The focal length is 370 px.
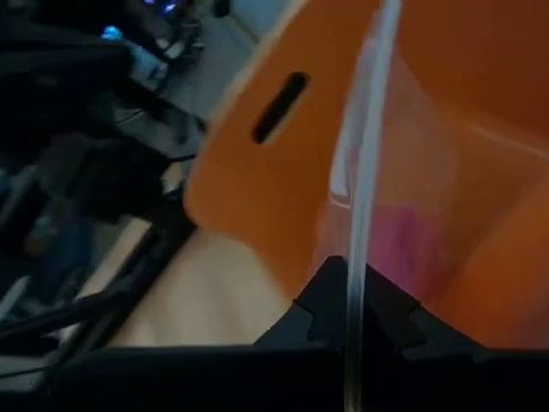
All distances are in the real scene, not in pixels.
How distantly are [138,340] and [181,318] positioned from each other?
95 millimetres

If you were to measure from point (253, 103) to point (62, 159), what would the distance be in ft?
0.862

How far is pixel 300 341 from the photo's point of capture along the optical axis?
59mm

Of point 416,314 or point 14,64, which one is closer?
point 416,314

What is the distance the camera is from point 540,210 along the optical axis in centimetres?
19.3

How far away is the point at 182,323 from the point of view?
0.422 meters

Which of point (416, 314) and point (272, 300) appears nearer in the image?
point (416, 314)

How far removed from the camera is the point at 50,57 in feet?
0.548

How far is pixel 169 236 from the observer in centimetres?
48.2

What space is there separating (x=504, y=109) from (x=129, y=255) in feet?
1.649

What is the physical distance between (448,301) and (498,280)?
3.1 cm

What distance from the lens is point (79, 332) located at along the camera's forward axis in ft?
1.929

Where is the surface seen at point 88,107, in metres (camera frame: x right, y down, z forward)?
(-0.089, -0.048, 0.187)

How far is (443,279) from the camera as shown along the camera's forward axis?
22.1 cm

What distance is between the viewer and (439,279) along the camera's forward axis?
22.2 centimetres

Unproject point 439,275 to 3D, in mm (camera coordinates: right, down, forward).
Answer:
(103, 43, 223)

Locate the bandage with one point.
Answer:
(404, 245)

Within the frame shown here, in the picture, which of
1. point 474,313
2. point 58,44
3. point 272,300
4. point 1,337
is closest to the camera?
point 58,44
